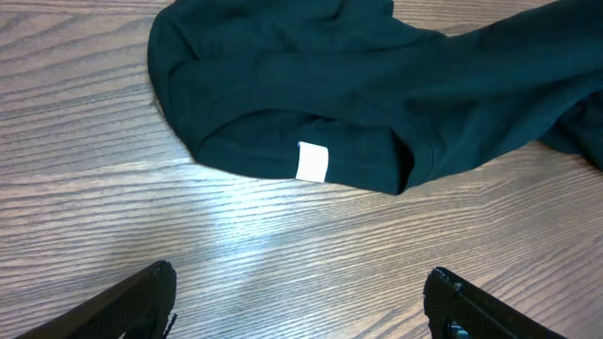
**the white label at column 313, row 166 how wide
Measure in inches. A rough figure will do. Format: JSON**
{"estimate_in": 1}

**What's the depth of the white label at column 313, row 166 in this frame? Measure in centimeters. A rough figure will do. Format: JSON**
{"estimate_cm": 27}

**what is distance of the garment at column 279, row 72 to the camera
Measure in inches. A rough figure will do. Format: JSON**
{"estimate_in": 11}

